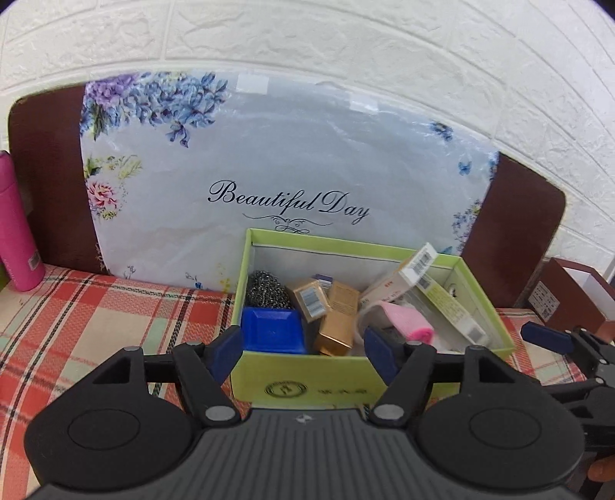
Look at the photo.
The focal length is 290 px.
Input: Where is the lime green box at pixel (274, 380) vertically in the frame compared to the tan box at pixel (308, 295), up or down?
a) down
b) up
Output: a)
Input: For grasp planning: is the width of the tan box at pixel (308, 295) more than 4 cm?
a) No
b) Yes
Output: a)
